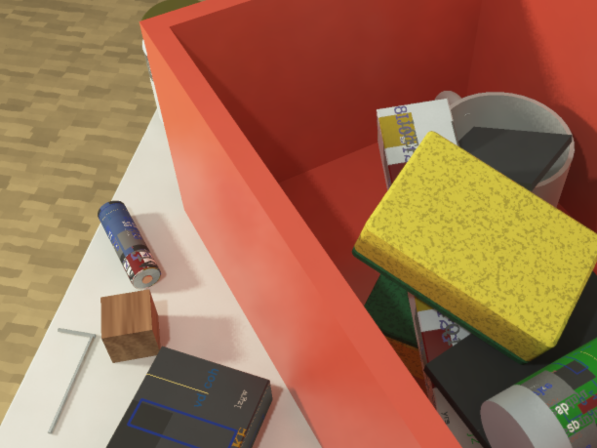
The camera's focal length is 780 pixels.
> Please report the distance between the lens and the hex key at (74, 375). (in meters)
0.505 meters
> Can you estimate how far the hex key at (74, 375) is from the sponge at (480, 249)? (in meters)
0.284 meters
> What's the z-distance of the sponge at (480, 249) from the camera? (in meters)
0.355 meters
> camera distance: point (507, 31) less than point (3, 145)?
Yes
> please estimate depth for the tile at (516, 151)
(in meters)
0.424 meters
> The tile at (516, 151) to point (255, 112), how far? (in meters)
0.191 meters
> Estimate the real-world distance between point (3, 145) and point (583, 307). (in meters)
1.446 meters
